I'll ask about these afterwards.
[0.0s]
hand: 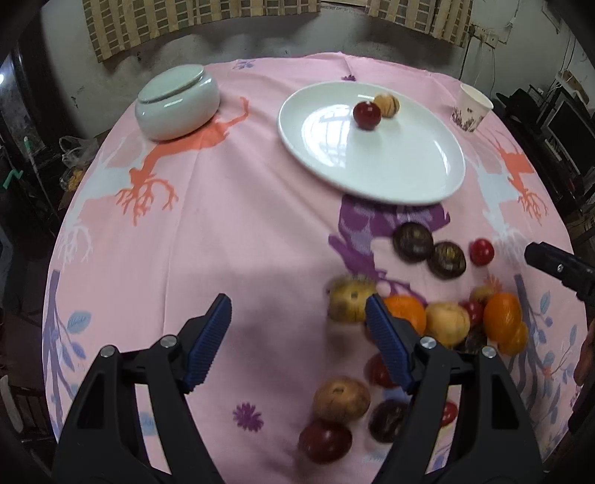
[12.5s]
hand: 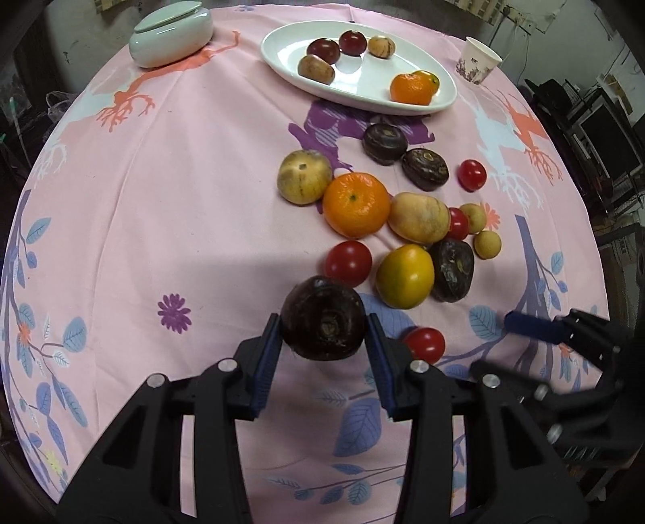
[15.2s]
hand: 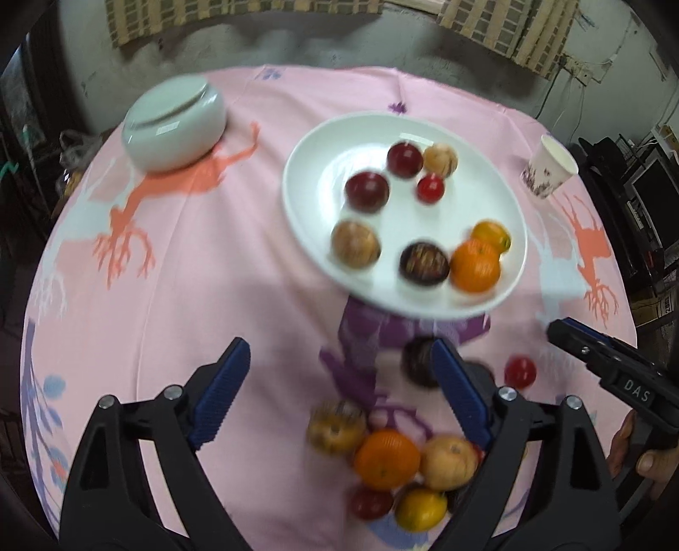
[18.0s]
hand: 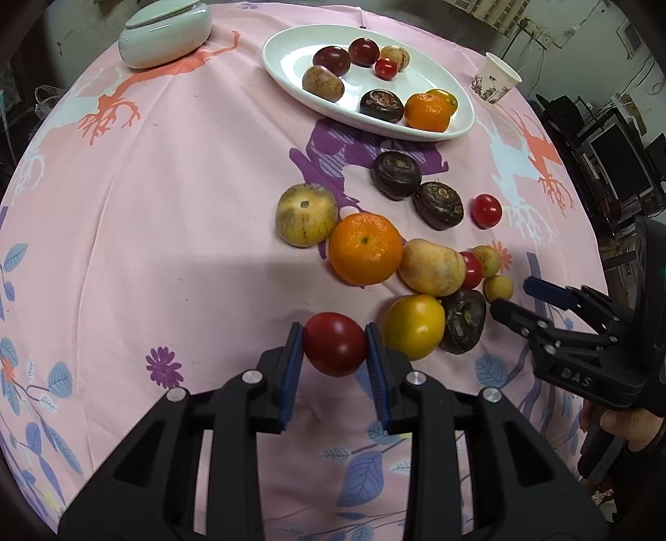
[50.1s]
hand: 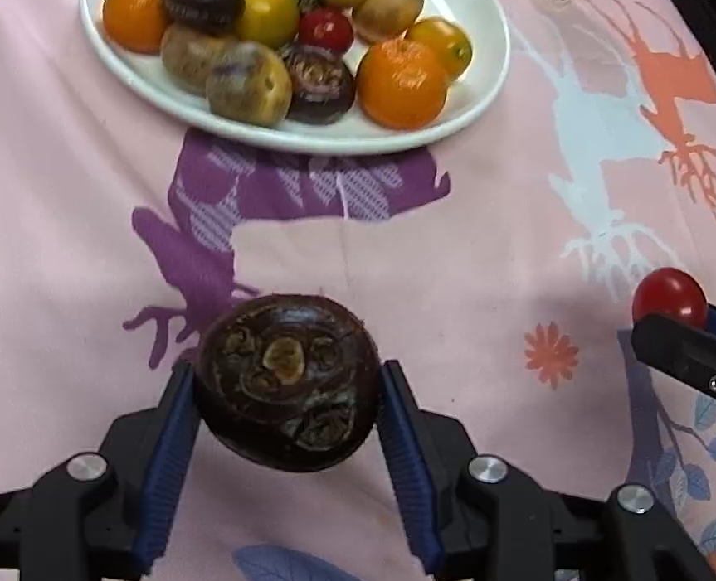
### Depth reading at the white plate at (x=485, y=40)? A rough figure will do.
285 mm

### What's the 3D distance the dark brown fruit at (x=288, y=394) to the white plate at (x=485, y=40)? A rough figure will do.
268 mm

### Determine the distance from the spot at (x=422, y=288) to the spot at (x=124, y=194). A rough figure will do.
143 mm

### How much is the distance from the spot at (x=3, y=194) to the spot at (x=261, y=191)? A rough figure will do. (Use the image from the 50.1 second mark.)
125 mm

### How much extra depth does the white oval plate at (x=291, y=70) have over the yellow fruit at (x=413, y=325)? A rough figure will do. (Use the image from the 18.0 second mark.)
81 mm

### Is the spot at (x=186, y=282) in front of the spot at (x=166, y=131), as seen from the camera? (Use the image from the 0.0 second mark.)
yes

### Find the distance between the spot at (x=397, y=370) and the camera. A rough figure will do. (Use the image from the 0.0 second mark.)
70 mm

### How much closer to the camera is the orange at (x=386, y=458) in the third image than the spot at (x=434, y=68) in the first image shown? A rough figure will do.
602 mm

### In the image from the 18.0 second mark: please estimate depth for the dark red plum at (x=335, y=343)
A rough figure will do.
107 mm

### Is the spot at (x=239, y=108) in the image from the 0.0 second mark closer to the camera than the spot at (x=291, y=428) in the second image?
no

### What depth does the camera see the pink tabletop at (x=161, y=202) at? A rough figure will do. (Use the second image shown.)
165 mm

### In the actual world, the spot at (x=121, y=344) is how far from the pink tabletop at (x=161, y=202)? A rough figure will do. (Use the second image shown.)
115 mm

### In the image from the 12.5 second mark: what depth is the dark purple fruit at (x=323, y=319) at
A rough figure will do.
108 mm

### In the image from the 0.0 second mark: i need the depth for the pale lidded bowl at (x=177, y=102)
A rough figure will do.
238 mm

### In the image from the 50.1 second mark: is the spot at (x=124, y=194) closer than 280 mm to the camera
yes

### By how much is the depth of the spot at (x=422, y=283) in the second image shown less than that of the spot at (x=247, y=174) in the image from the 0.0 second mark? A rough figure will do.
101 mm

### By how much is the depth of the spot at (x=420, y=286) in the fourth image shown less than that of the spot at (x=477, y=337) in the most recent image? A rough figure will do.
90 mm

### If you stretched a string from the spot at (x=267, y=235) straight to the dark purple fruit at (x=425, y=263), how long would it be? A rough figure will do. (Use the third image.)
136 mm

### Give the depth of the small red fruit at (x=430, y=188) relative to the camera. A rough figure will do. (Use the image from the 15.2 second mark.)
243 mm

